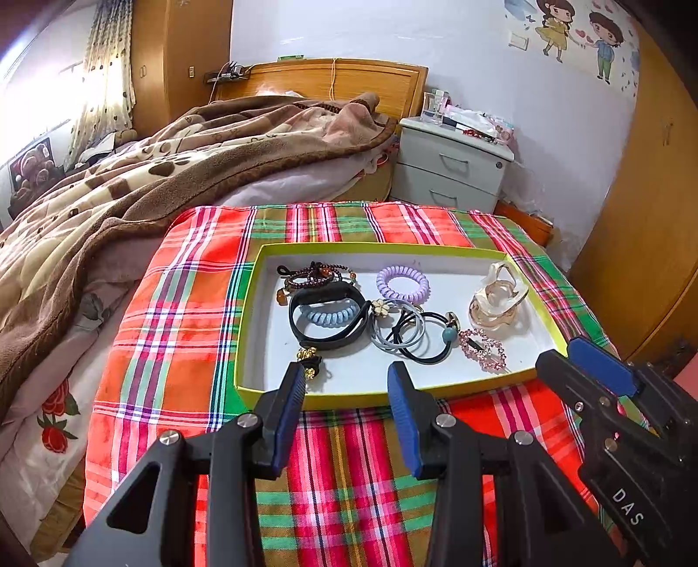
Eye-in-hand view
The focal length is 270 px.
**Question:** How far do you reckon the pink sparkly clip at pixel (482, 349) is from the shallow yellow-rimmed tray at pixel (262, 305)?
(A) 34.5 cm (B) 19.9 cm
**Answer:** (B)

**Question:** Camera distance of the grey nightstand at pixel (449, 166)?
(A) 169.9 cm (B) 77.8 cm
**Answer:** (B)

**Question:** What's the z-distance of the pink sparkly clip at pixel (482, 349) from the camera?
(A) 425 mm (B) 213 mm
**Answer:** (B)

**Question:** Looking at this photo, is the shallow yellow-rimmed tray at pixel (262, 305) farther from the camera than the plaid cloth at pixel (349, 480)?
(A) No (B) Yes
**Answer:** (B)

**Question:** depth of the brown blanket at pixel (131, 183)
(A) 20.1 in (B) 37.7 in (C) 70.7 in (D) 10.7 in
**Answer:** (A)

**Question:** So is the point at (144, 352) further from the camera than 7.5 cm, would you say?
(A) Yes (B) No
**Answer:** (A)

